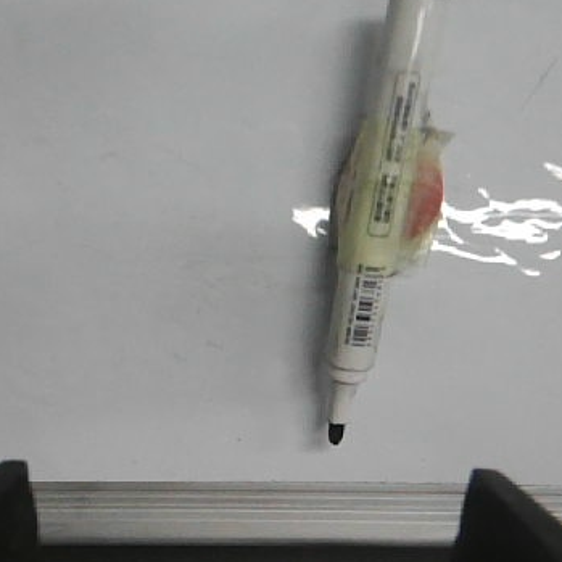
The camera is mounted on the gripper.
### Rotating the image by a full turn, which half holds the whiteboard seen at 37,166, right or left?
left

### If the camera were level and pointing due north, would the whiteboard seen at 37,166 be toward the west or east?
west

